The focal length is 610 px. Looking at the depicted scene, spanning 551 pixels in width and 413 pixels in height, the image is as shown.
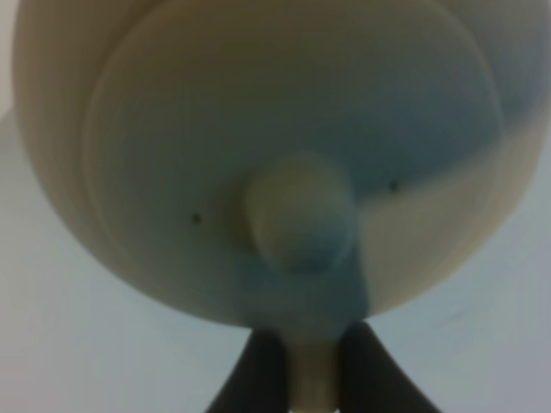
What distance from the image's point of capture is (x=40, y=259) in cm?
48.3

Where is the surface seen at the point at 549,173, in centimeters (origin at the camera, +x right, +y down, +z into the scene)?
(15.1, -1.8, 33.6)

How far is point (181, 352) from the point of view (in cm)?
47.9

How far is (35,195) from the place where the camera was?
0.46 meters

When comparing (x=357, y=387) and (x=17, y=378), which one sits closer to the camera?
(x=357, y=387)

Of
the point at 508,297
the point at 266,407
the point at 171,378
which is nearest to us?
the point at 266,407

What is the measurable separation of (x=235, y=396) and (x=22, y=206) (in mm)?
424

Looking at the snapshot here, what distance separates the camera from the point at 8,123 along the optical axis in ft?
1.45

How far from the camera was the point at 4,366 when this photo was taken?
0.53 m

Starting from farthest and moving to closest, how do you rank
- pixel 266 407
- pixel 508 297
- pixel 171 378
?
pixel 171 378 → pixel 508 297 → pixel 266 407

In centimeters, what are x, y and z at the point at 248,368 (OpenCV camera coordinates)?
(-0.4, 2.6, 9.8)

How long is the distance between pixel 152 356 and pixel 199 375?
0.04 m

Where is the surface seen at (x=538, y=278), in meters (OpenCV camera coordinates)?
(0.159, 0.044, 0.369)

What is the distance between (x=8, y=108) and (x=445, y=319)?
1.097ft

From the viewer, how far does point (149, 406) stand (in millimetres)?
506

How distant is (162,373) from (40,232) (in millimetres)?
145

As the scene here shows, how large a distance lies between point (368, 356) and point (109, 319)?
413 millimetres

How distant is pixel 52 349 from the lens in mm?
509

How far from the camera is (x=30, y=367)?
0.52 meters

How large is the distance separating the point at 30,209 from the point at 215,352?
0.582ft

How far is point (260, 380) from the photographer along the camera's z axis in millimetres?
94

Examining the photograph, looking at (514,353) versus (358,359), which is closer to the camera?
(358,359)

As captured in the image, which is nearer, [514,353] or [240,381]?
[240,381]
